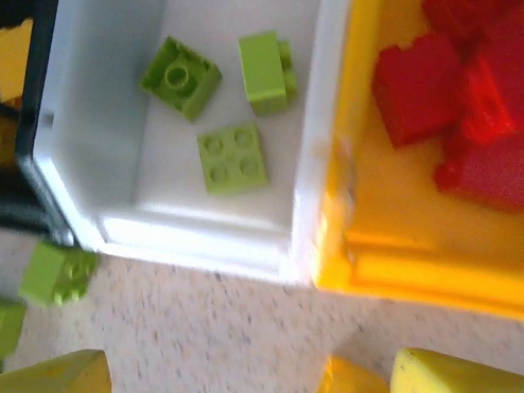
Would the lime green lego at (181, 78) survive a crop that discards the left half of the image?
no
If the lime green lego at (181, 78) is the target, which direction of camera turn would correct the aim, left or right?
left
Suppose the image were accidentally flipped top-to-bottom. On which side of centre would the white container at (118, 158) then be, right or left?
left
